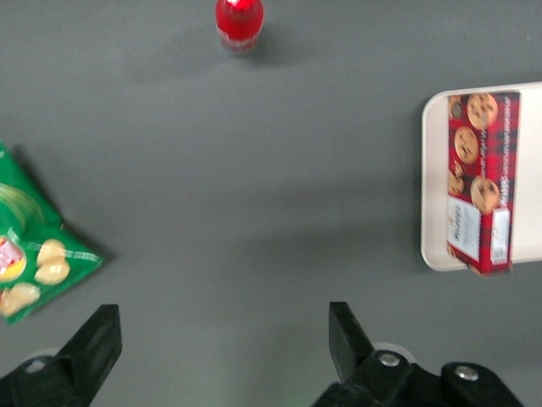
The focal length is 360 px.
- sideways move needed to align with the red cookie box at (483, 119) (inches)? A rough figure will do.
- Right: 12 inches
- Tell me the sideways offset of the green chips bag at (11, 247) relative to the end effector. (in inches) A rough figure will do.
- Left: 11 inches
- remaining gripper advance to the green chips bag (inches)? A rough figure will do.
- 11 inches
- So how far away from us is the red cookie box in this picture (inches)? A rough figure will do.
- 17 inches
